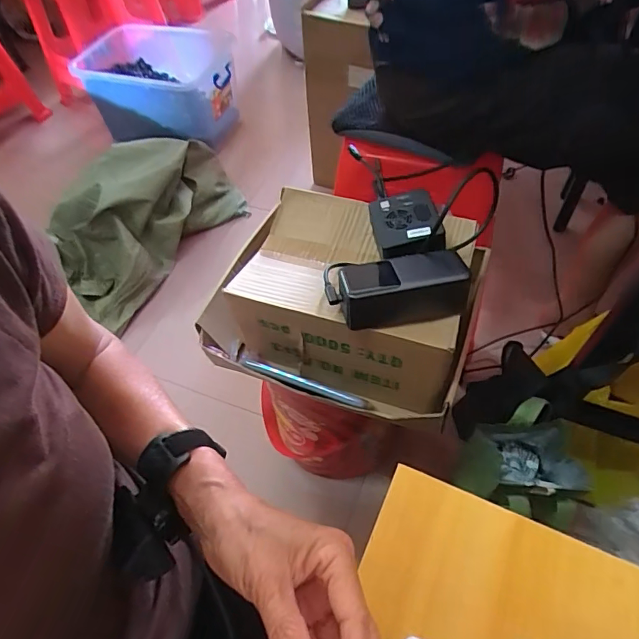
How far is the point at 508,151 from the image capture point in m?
0.66

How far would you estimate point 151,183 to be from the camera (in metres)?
1.16

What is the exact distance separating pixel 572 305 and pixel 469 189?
383mm

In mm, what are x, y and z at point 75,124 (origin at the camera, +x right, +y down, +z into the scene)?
(-826, -662, 1603)

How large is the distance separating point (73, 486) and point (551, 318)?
101.7 centimetres

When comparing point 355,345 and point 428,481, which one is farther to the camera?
point 355,345

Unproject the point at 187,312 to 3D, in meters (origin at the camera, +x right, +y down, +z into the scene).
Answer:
(-0.329, -0.016, 1.175)

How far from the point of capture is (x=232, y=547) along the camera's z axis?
0.848 ft

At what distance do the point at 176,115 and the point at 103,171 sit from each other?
0.976 feet

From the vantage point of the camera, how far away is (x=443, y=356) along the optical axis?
487 millimetres

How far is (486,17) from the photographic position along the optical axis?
542 millimetres

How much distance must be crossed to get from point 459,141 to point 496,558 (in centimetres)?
51.9

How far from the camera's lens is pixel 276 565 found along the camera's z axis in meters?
0.25

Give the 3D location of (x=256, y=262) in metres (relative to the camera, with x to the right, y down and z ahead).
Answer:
(-0.076, -0.069, 0.572)

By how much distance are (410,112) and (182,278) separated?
73.9 cm

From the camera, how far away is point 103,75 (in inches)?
48.94

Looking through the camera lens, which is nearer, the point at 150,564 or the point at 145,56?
the point at 150,564

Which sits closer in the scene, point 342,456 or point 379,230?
point 379,230

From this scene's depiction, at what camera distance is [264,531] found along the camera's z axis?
10.37 inches

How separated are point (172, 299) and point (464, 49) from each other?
2.842 ft

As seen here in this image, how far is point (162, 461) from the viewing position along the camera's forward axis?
0.31 meters

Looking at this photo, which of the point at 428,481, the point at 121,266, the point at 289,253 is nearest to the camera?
the point at 428,481

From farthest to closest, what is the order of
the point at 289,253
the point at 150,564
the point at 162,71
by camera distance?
1. the point at 162,71
2. the point at 289,253
3. the point at 150,564
